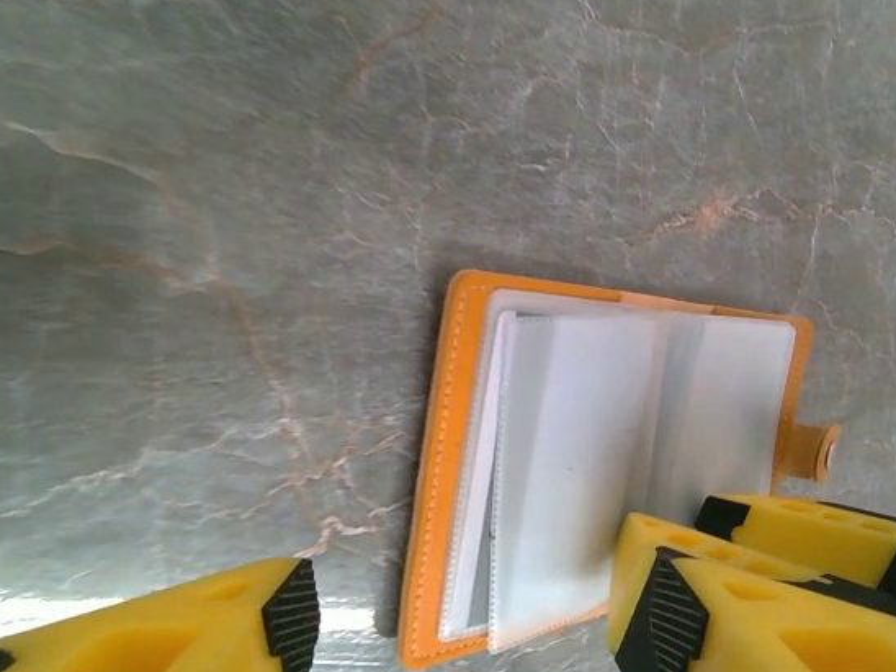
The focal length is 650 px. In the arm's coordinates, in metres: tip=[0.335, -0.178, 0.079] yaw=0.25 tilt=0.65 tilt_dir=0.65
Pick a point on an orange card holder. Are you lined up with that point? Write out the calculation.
Orange card holder: pixel (435, 496)
Going straight down, the gripper lands at: (314, 450)
Offset right in the picture ≈ 0.028 m
Offset up in the picture ≈ -0.016 m
Picture right, in the arm's axes = (cos(yaw), sin(yaw)) = (cos(0.25), sin(0.25)) = (0.969, 0.247)
Picture up, in the arm's axes = (-sin(yaw), cos(yaw)) = (-0.247, 0.969)
Move = offset right · picture right + offset up · picture up = 0.028 · (0.969, 0.247) + (-0.016) · (-0.247, 0.969) = (0.031, -0.009) m
Target = tip + move = (0.335, -0.178) + (0.031, -0.009) = (0.366, -0.187) m
Length of the move = √(0.031² + (-0.009)²) = 0.032 m
Lined up (within 0.02 m)? 0.032 ≥ 0.02, so no
